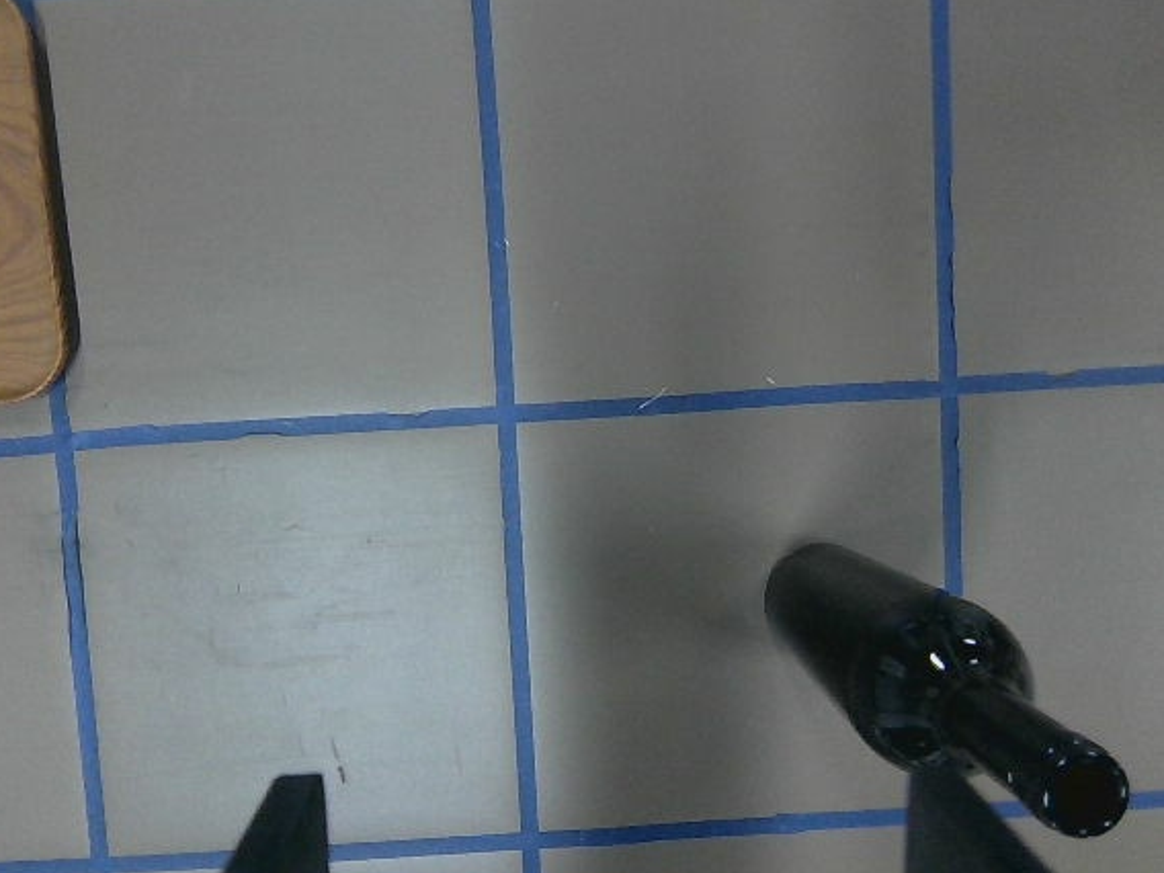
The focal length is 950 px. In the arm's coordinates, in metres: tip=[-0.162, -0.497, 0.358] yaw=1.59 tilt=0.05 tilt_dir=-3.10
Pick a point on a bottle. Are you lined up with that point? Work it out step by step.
Bottle: pixel (929, 675)
Going straight down, the gripper lands at: (560, 521)
Offset right in the picture: about 0.130 m
Offset up in the picture: about -0.037 m
Picture right, in the arm's axes = (cos(yaw), sin(yaw)) = (cos(1.59), sin(1.59)) = (-0.019, 1.000)
Picture up, in the arm's axes = (-sin(yaw), cos(yaw)) = (-1.000, -0.019)
Move = offset right * picture right + offset up * picture up = 0.130 * (-0.019, 1.000) + (-0.037) * (-1.000, -0.019) = (0.035, 0.131) m
Target = tip + move = (-0.162, -0.497) + (0.035, 0.131) = (-0.127, -0.366) m
Distance to move = sqrt(0.035^2 + 0.131^2) = 0.136 m
Lined up (within 0.02 m)? 0.136 >= 0.02, so no
